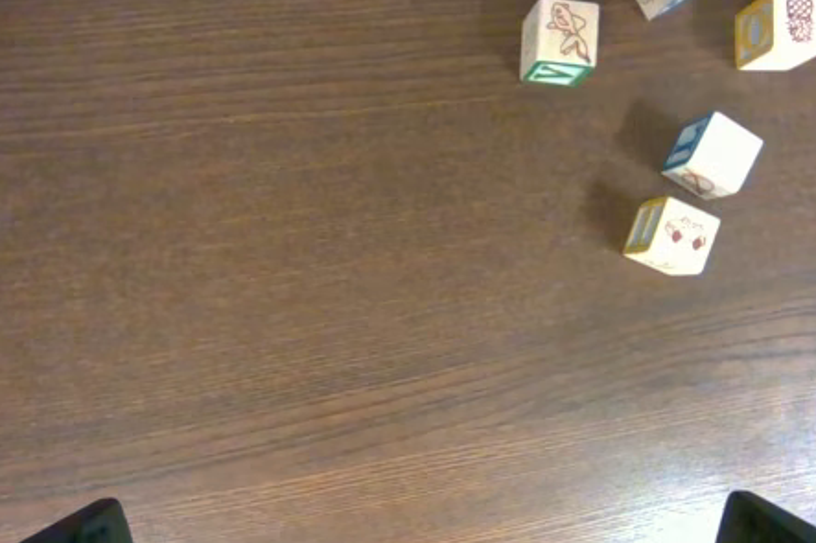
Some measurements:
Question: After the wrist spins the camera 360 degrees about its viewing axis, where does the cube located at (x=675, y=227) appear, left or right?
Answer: Right.

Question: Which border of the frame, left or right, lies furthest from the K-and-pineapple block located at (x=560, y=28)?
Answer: Left.

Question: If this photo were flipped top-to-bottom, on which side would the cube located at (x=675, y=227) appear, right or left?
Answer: Right.

